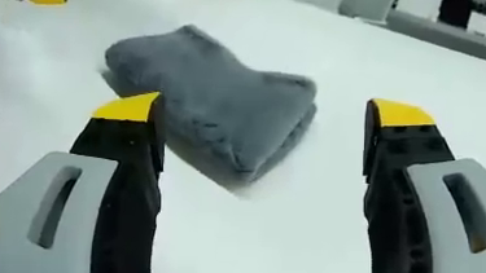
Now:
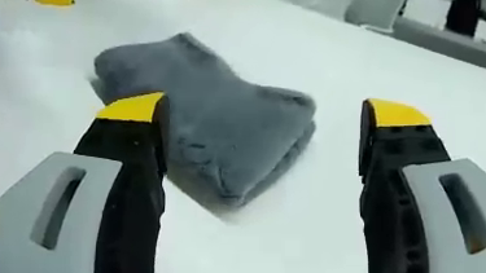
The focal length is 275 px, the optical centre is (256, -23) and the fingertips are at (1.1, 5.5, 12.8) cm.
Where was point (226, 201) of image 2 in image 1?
[239, 176]
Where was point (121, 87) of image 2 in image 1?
[133, 76]
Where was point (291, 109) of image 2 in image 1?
[294, 92]
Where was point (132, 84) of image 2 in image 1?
[144, 73]
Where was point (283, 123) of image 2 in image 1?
[287, 104]
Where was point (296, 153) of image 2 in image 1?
[300, 132]
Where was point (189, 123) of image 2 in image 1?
[202, 105]
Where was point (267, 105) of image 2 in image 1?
[272, 89]
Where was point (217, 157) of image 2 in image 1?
[230, 134]
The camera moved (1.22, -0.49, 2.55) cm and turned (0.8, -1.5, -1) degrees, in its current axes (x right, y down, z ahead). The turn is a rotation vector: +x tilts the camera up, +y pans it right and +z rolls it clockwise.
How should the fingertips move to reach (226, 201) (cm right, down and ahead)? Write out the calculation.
In image 1: (239, 176)
Lens distortion: too large to triangulate
Depth ≈ 17.6 cm
Right of the camera ≈ -2.6 cm
Down from the camera ≈ 19.2 cm
From the fingertips = (right, down, depth) - fingertips = (-2.6, 19.2, 17.6) - (1.1, 5.5, 12.8) = (-3.7, 13.7, 4.8) cm
Between the fingers? no
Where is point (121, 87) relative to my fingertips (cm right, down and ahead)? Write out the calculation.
In image 1: (133, 76)
Lens distortion: too large to triangulate
Depth ≈ 26.8 cm
Right of the camera ≈ -15.4 cm
Down from the camera ≈ 12.6 cm
From the fingertips = (right, down, depth) - fingertips = (-15.4, 12.6, 26.8) - (1.1, 5.5, 12.8) = (-16.5, 7.1, 14.0) cm
Between the fingers? no
